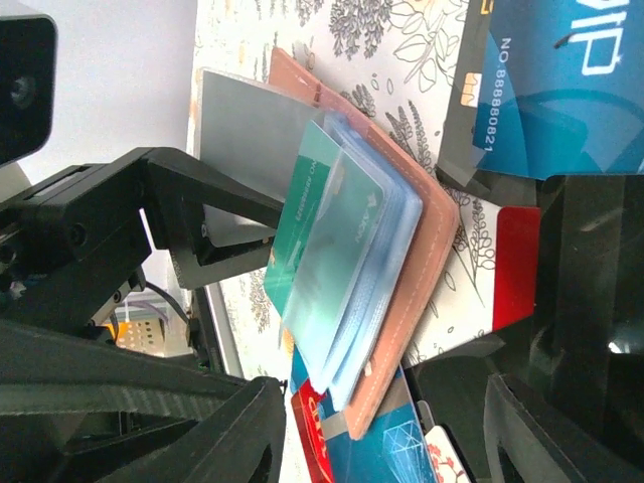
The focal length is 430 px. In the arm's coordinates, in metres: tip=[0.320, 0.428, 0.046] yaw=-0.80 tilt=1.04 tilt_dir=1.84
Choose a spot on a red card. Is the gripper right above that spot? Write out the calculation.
Red card: at (516, 238)
Spot straight below the gripper: (493, 373)
Gap right in the picture ≈ 0.008 m
Gap up in the picture ≈ 0.035 m
Picture right, in the arm's axes = (cos(yaw), sin(yaw)) = (cos(-0.80), sin(-0.80)) = (0.697, -0.717)
Picture up, in the arm's axes = (-sin(yaw), cos(yaw)) = (0.717, 0.697)
Move = gap right · picture right + gap up · picture up = 0.008 · (0.697, -0.717) + 0.035 · (0.717, 0.697) = (0.031, 0.019) m
Goal = tip + move = (0.320, 0.428) + (0.031, 0.019) = (0.351, 0.447) m
Distance to move = √(0.031² + 0.019²) = 0.036 m
Lined up (within 0.02 m)? 0.036 ≥ 0.02, so no
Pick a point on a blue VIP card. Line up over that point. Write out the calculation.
Blue VIP card: at (603, 79)
Spot straight below the gripper: (493, 373)
Gap right in the picture ≈ 0.031 m
Gap up in the picture ≈ 0.066 m
Picture right, in the arm's axes = (cos(yaw), sin(yaw)) = (cos(-0.80), sin(-0.80)) = (0.697, -0.717)
Picture up, in the arm's axes = (-sin(yaw), cos(yaw)) = (0.717, 0.697)
Move = gap right · picture right + gap up · picture up = 0.031 · (0.697, -0.717) + 0.066 · (0.717, 0.697) = (0.069, 0.024) m
Goal = tip + move = (0.320, 0.428) + (0.069, 0.024) = (0.389, 0.452) m
Distance to move = √(0.069² + 0.024²) = 0.073 m
Lined up before the move (within 0.02 m)? 0.073 ≥ 0.02, so no
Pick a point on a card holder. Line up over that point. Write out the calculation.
Card holder: at (292, 77)
Spot straight below the gripper: (493, 373)
Gap right in the picture ≈ -0.106 m
Gap up in the picture ≈ 0.108 m
Picture right, in the arm's axes = (cos(yaw), sin(yaw)) = (cos(-0.80), sin(-0.80)) = (0.697, -0.717)
Picture up, in the arm's axes = (-sin(yaw), cos(yaw)) = (0.717, 0.697)
Move = gap right · picture right + gap up · picture up = -0.106 · (0.697, -0.717) + 0.108 · (0.717, 0.697) = (0.004, 0.151) m
Goal = tip + move = (0.320, 0.428) + (0.004, 0.151) = (0.324, 0.579) m
Distance to move = √(0.004² + 0.151²) = 0.151 m
Lined up before the move (within 0.02 m)? 0.151 ≥ 0.02, so no
